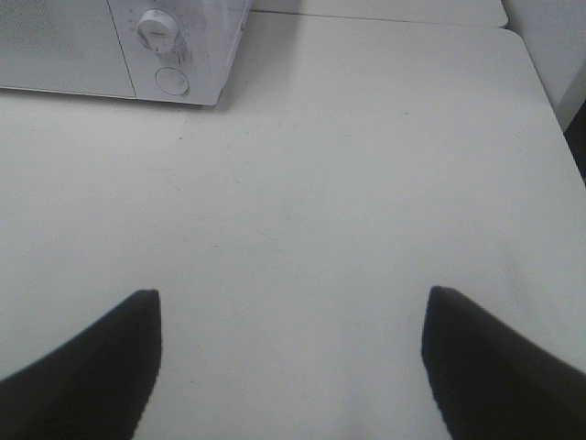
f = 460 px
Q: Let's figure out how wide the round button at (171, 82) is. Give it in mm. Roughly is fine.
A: 34 mm
